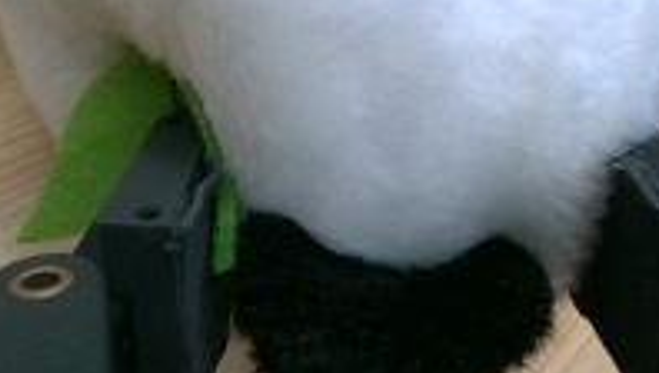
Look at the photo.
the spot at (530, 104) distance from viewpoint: 8 cm.
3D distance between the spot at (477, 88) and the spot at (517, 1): 1 cm.
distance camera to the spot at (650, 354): 7 cm.
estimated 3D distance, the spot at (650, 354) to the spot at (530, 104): 3 cm.
